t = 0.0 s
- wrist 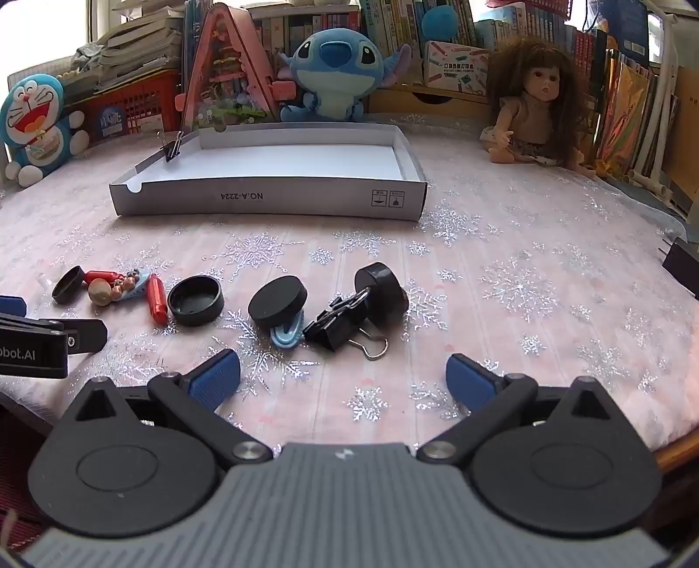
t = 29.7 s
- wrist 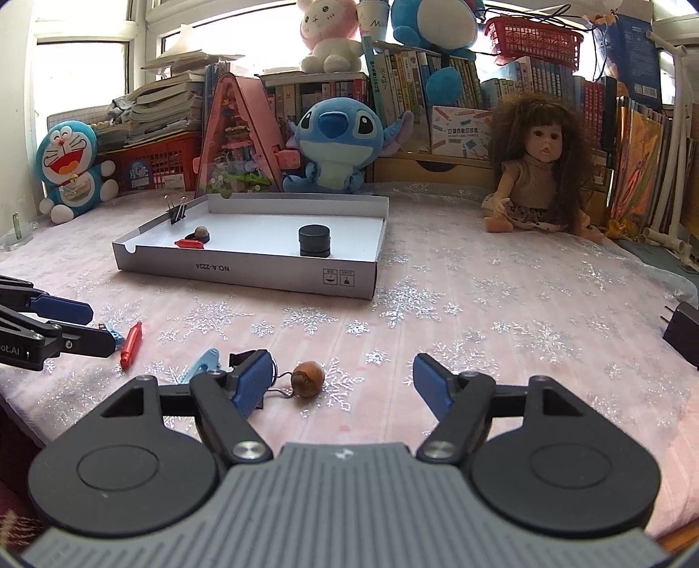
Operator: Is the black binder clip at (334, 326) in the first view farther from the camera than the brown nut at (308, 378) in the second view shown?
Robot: no
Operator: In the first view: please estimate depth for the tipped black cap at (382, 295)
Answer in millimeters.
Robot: 163 mm
